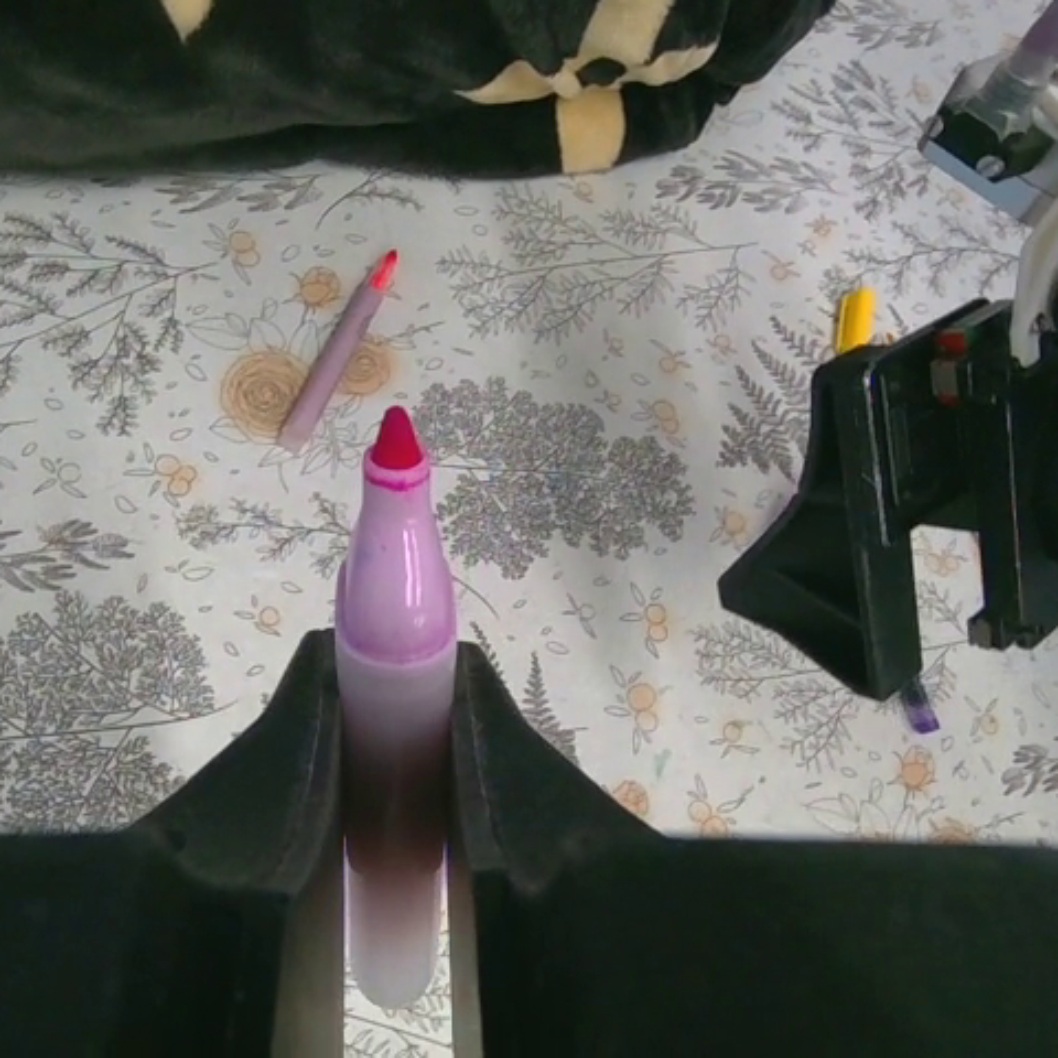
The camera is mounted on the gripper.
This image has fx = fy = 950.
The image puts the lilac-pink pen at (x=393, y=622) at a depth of 0.11 m.
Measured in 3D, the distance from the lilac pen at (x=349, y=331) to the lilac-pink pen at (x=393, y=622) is 0.31 m.
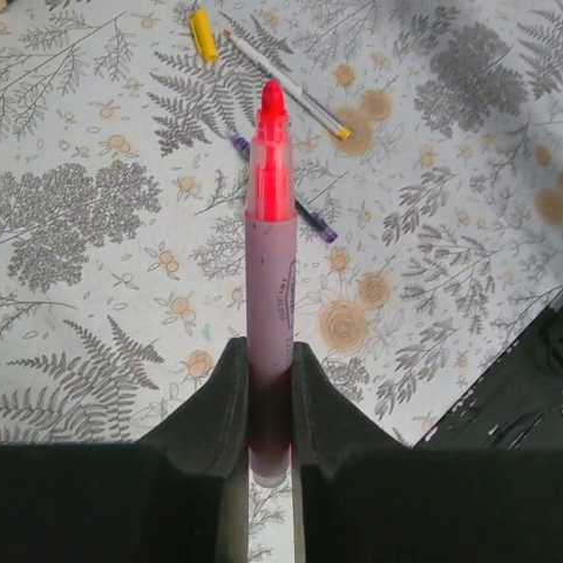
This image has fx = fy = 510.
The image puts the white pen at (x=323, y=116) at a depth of 0.43 m.
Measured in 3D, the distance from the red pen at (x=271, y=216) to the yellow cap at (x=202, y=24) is 0.37 m.
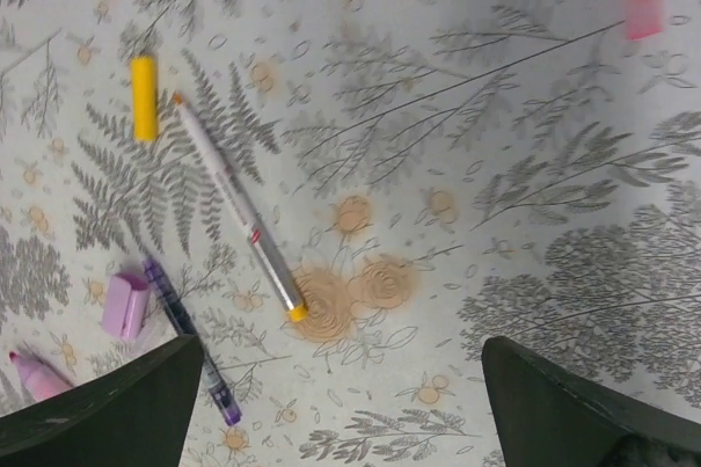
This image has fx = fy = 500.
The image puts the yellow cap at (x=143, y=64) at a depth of 0.25 m.
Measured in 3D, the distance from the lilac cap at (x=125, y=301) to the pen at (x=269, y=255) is 0.10 m.
